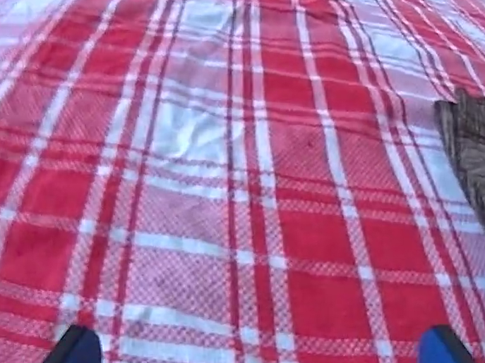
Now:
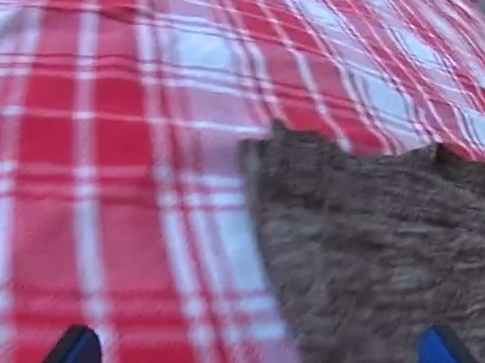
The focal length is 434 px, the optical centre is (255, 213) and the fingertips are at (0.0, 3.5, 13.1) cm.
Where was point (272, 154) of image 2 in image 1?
[460, 108]
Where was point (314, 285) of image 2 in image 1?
out of view
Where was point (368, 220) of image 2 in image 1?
out of view
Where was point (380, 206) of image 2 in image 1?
out of view
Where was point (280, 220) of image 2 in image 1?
[471, 149]
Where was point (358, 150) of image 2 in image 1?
out of view
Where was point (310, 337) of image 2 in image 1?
out of view
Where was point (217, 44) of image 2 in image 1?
[402, 43]
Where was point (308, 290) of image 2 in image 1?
out of view
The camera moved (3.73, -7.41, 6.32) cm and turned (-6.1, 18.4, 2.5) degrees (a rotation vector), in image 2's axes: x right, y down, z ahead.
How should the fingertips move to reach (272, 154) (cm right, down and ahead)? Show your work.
In image 1: (460, 108)
Lens distortion: too large to triangulate
Depth by eye ≈ 22.4 cm
Right of the camera = (x - centre x) * depth / focal length = (272 - 255) * 22.4 / 434 = 0.9 cm
Down from the camera = (y - centre y) * depth / focal length = (154 - 213) * 22.4 / 434 = -3.0 cm
Offset = (right, down, depth) - fingertips = (0.9, -3.0, 22.4) - (0.0, 3.5, 13.1) = (0.9, -6.5, 9.3) cm
Between the fingers? no
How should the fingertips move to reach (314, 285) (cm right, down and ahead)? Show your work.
In image 1: out of view, so can't triangulate
Depth by eye ≈ 18.6 cm
Right of the camera = (x - centre x) * depth / focal length = (314 - 255) * 18.6 / 434 = 2.5 cm
Down from the camera = (y - centre y) * depth / focal length = (285 - 213) * 18.6 / 434 = 3.1 cm
Offset = (right, down, depth) - fingertips = (2.5, 3.1, 18.6) - (0.0, 3.5, 13.1) = (2.5, -0.4, 5.5) cm
Between the fingers? no
